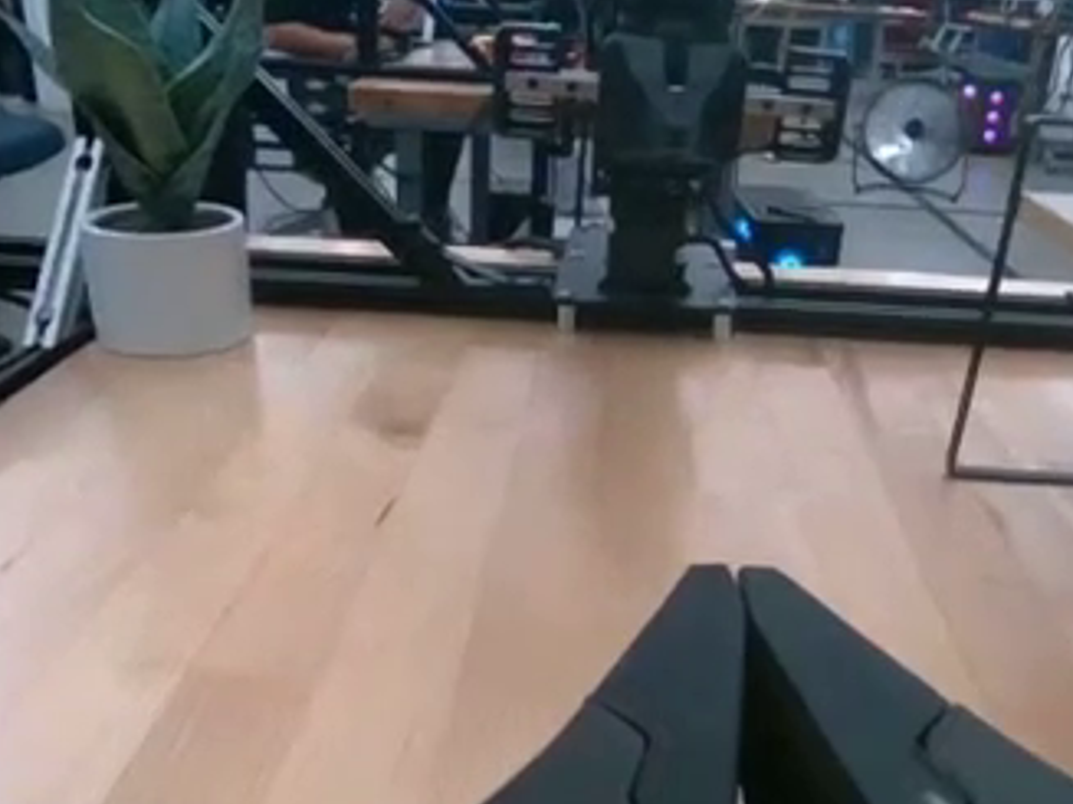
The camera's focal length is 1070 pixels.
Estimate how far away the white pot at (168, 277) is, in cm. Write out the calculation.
Real span ≈ 7.8 cm
Edge pixels: (165, 231), (165, 356)
Apparent span = 356 − 231 = 125 px
Distance = focal length × real span / apparent span = 1070 × 7.8 / 125 = 66.8 cm
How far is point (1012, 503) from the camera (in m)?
0.56
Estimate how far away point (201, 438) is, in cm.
57.1
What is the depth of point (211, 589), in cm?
44.7
